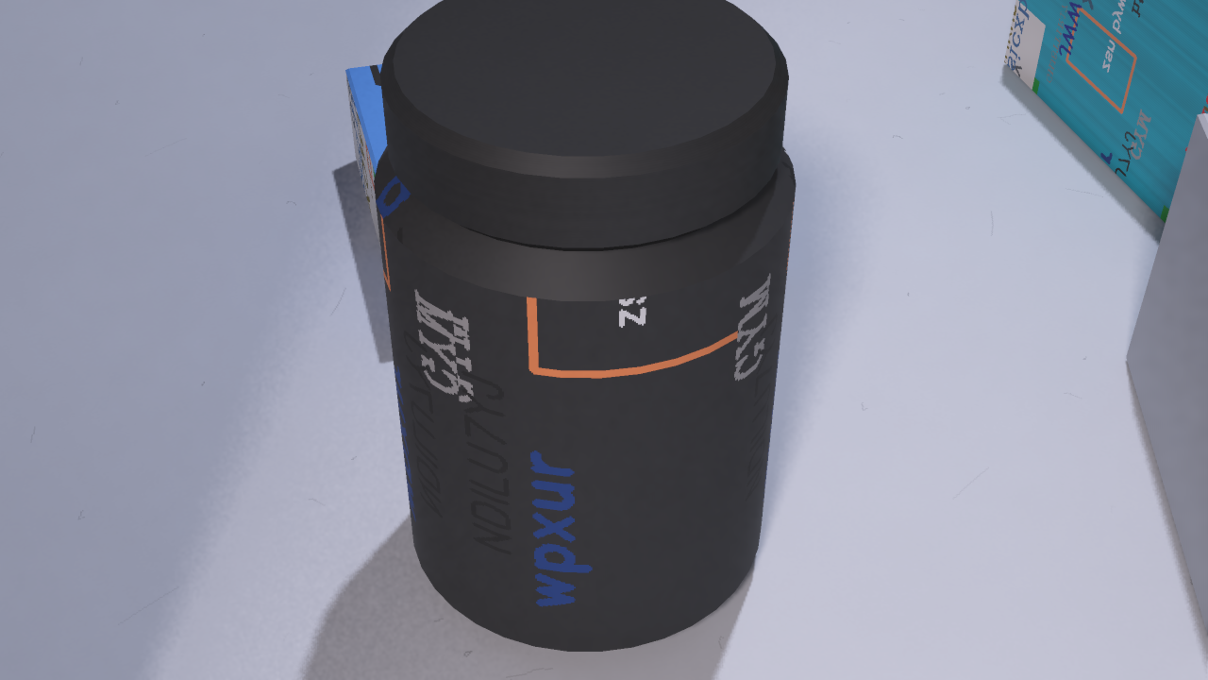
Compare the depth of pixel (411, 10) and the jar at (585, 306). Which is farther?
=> Pixel (411, 10).
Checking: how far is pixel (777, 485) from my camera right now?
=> 11.3 inches.
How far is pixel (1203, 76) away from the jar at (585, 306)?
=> 7.6 inches.
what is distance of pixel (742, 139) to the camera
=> 7.8 inches.
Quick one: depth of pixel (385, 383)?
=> 12.2 inches.
